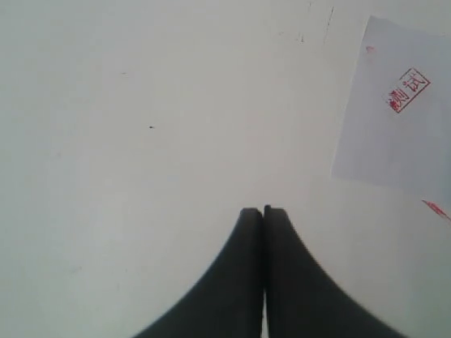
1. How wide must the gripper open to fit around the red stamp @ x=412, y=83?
19 millimeters
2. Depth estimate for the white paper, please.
318 millimeters
